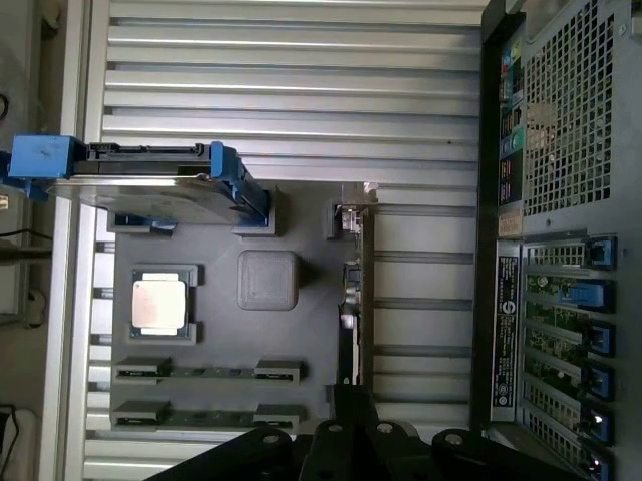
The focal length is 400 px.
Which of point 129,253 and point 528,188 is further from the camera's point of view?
point 129,253

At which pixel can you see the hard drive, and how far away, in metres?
(149, 184), 0.184 metres

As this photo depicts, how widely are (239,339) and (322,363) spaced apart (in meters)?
0.071

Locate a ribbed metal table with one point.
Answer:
(290, 81)

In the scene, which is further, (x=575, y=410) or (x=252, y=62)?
(x=252, y=62)

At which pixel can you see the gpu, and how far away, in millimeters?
(354,302), 260 millimeters

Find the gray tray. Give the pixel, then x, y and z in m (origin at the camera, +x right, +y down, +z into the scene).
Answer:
(300, 342), at (-0.016, 0.080, 0.324)

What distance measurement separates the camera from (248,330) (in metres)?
0.324

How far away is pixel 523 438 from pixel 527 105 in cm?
23.9

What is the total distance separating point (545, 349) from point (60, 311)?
384 millimetres

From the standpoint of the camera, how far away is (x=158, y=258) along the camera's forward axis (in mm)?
327

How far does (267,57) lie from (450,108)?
0.165m

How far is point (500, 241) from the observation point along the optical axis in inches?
12.33

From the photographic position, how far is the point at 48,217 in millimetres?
1199

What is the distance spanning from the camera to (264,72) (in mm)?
342

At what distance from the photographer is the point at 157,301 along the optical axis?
1.022ft

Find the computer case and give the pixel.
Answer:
[493,150]

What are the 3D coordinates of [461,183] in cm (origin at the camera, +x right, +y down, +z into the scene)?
(12.1, -5.2, 33.6)

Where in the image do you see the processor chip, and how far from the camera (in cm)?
(157,306), 31.1 cm

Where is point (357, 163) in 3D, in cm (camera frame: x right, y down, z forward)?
(3.2, -7.0, 33.7)

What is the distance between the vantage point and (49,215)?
1198 millimetres

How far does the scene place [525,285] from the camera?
0.306 m

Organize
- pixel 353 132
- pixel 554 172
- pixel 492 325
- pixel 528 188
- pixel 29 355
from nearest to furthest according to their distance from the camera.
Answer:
pixel 554 172 < pixel 528 188 < pixel 492 325 < pixel 353 132 < pixel 29 355
